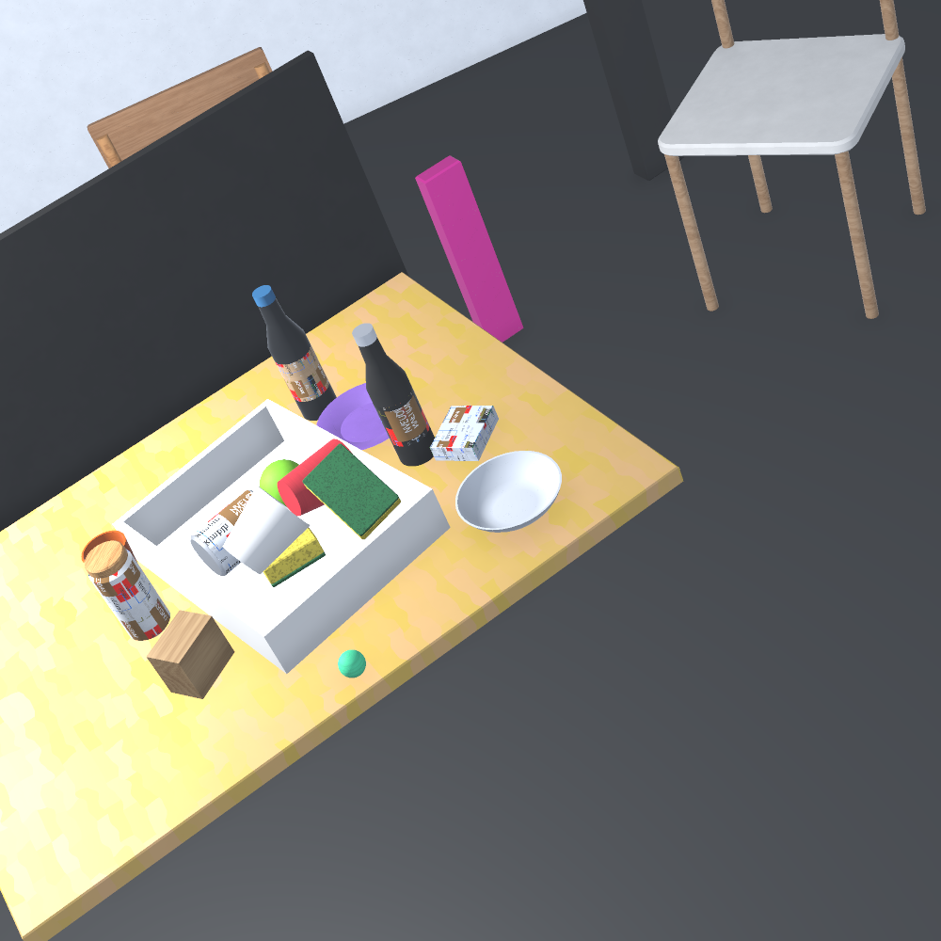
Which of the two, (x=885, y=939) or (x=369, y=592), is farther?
(x=885, y=939)

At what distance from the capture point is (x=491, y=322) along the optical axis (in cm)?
371.3

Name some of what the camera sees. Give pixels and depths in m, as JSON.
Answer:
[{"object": "bottle", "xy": [394, 400], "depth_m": 2.142}, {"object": "jar", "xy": [127, 590], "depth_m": 2.066}]

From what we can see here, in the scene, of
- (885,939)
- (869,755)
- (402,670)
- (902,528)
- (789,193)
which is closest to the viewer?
(402,670)

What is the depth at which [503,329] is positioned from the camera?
374.3cm

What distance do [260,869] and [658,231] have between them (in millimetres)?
1916

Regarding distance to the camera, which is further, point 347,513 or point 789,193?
point 789,193

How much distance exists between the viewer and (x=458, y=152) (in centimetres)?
451.6

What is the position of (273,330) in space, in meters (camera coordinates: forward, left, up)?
(2.282, 0.292, 0.207)

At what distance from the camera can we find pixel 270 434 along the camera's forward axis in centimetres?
234.2

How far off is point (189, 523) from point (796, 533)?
1269 mm

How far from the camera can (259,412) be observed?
2.31 meters

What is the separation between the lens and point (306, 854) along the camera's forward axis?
2808 mm

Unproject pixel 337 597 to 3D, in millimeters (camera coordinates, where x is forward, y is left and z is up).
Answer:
(2008, 174, -165)

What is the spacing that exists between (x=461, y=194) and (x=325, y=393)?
1270mm

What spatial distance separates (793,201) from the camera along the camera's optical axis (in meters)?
3.80

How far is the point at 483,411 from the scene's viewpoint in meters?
2.22

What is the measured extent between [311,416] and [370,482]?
1.149 feet
